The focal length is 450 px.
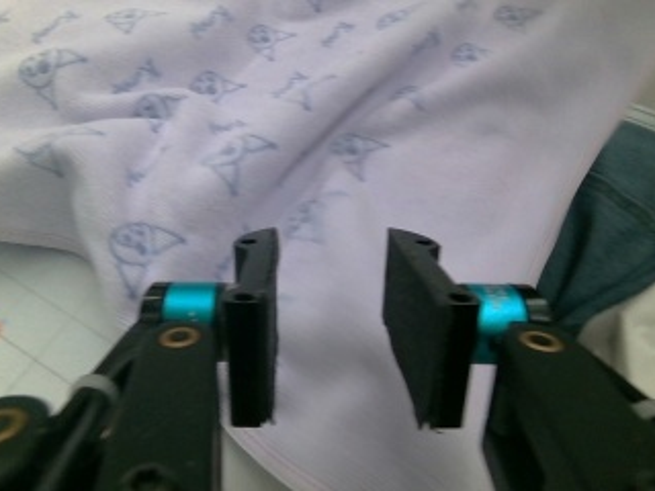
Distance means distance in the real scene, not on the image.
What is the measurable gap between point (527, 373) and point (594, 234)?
1.035 feet

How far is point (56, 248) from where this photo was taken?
17.7 centimetres

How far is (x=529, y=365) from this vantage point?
6.7cm

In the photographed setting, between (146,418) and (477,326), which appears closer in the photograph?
(146,418)

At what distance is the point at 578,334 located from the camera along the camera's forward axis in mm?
304

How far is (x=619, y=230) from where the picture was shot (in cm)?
33.0

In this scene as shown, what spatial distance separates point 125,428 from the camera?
0.165 feet

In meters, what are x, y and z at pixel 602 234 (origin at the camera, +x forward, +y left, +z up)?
(0.333, -0.195, 0.008)

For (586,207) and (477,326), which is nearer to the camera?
(477,326)

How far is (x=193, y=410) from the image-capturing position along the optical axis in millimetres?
54

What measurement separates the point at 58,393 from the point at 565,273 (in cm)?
33.5

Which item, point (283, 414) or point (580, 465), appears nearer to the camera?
point (580, 465)

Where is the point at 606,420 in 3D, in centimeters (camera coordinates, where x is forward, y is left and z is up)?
(5.7, -3.4, -2.1)

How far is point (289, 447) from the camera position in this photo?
0.461 feet

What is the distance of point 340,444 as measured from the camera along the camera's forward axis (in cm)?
14.2

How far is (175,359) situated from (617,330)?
0.930 feet

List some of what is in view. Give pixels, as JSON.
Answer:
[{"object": "cloth", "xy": [346, 131]}]
